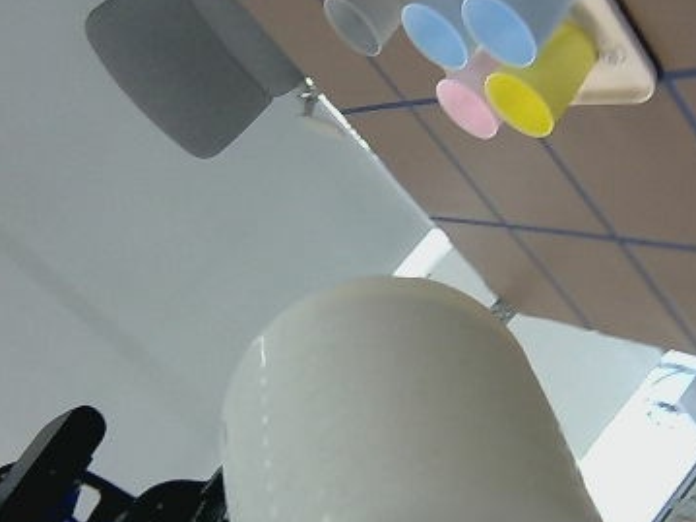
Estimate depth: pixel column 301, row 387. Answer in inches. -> Roughly 6.2 in.
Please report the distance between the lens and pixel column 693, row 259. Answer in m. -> Roughly 0.966 m.
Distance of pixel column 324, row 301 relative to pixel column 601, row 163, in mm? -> Roughly 834 mm.
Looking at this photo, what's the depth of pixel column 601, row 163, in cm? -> Roughly 95.4 cm.
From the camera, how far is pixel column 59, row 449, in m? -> Roughly 0.451 m.
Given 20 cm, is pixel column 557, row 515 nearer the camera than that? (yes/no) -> Yes.
